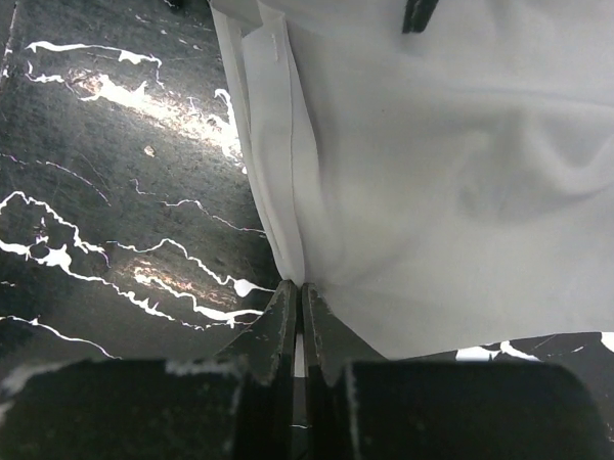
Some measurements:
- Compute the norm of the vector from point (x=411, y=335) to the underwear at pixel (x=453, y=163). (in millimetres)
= 69
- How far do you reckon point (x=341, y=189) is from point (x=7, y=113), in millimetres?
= 118
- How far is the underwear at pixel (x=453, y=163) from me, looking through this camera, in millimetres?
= 142
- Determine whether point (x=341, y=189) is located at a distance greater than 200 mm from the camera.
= No.
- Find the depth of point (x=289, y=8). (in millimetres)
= 131
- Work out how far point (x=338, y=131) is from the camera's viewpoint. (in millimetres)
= 139
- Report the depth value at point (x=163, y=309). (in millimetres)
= 154
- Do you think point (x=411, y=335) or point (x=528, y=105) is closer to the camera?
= point (x=528, y=105)
